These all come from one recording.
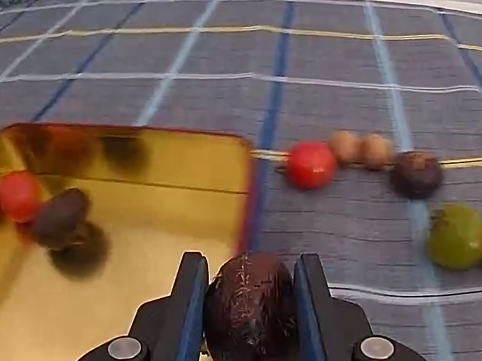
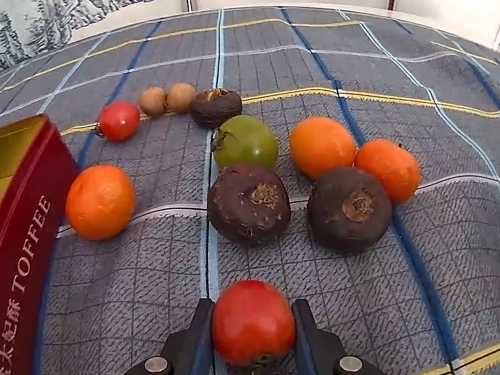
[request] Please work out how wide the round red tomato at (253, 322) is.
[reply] roughly 29 mm
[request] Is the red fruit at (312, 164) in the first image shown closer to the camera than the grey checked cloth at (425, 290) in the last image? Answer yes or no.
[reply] no
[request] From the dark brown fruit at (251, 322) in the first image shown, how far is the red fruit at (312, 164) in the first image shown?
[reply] roughly 180 mm
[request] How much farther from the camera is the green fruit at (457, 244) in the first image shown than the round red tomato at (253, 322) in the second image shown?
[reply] 120 mm
